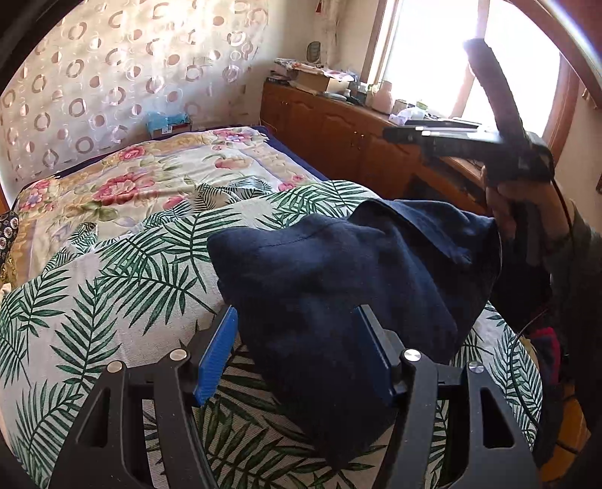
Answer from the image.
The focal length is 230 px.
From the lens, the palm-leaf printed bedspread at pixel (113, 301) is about 0.146 m away.
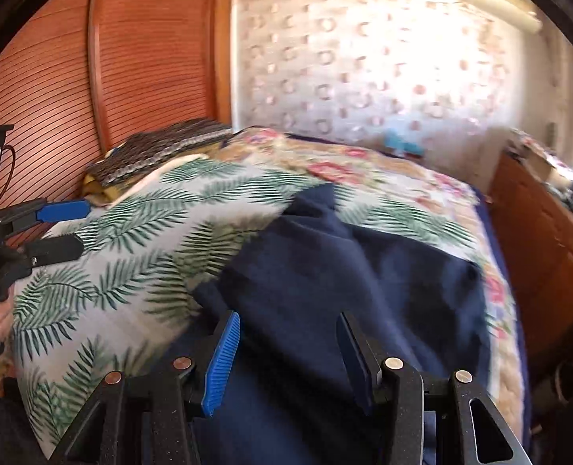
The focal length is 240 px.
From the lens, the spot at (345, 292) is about 0.166 m away.
